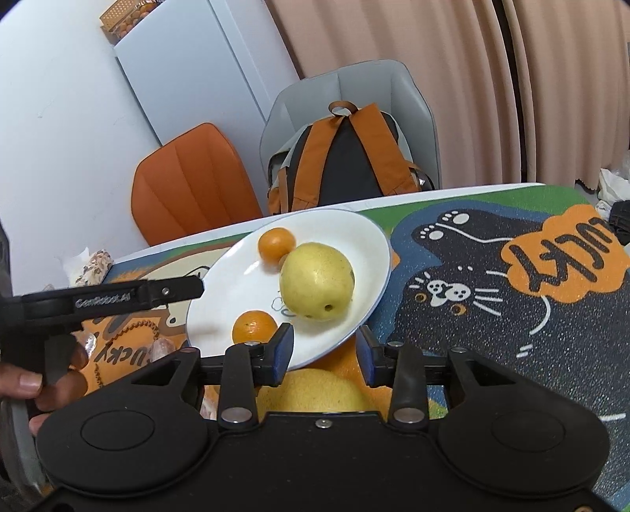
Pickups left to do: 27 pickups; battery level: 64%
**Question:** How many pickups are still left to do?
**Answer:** There are 27 pickups left to do.

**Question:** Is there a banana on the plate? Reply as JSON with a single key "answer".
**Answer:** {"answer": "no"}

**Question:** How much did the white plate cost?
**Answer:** Can't tell from the photo.

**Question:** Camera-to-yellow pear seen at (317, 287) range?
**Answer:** Judging by eye, the yellow pear seen at (317, 287) is 220 mm from the camera.

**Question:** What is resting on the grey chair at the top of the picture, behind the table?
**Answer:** It is a backpack with orange-brown straps.

